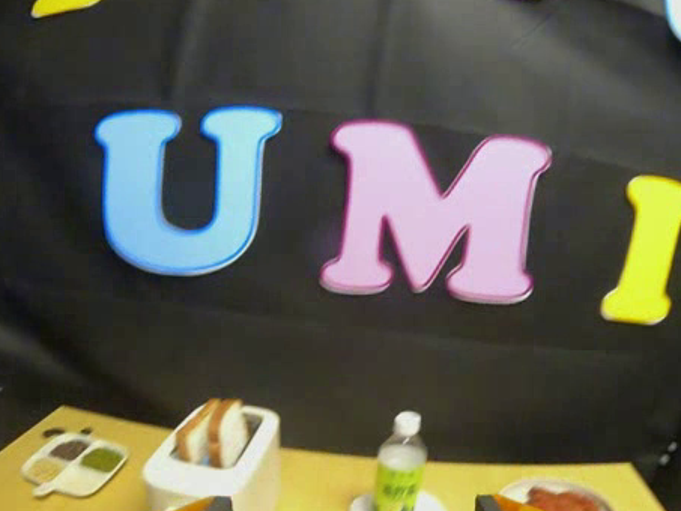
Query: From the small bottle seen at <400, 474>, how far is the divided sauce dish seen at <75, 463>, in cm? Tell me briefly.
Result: Straight line: 55.0 cm.
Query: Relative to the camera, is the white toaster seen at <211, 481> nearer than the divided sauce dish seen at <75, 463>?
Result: Yes.
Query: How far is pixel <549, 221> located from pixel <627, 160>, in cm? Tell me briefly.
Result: approx 20.6 cm
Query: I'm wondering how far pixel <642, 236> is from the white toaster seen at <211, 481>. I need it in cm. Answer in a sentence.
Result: I'd say 82.8 cm.
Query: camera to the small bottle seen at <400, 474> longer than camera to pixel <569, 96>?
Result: No.
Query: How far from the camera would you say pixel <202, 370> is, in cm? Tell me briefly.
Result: Approximately 87.2 cm.
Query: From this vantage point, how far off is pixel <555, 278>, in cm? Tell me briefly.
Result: Maybe 80.4 cm.
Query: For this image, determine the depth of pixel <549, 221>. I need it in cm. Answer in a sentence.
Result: I'd estimate 78.9 cm.
